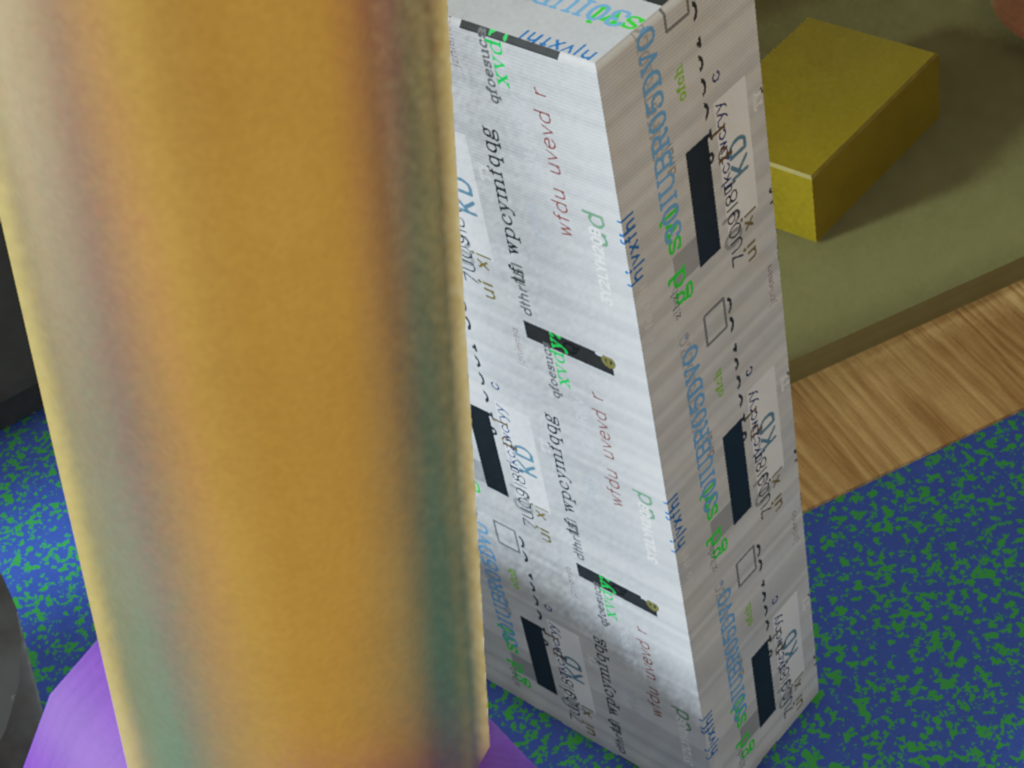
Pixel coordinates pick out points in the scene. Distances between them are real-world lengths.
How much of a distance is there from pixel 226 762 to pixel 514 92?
12.3 centimetres

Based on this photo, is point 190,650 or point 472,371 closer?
point 190,650

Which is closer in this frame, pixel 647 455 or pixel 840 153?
pixel 647 455

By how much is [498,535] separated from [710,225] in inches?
3.76

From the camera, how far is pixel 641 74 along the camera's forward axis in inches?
10.64

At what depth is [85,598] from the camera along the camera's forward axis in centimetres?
45.8

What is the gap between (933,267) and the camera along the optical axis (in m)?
0.481

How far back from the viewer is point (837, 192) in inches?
19.43

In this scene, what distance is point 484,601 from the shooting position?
15.50 inches

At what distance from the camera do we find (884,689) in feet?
1.314

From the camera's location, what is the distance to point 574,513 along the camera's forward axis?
0.345m

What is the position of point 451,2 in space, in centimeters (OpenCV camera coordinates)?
(-0.9, -5.6, 28.0)

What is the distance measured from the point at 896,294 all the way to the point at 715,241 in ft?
0.606

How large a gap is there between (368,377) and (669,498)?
16.4 cm

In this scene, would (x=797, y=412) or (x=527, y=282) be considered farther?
(x=797, y=412)

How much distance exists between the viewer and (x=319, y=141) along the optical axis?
0.485ft

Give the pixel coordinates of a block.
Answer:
[840, 118]

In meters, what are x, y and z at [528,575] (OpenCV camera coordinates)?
(0.003, 0.038, 0.373)
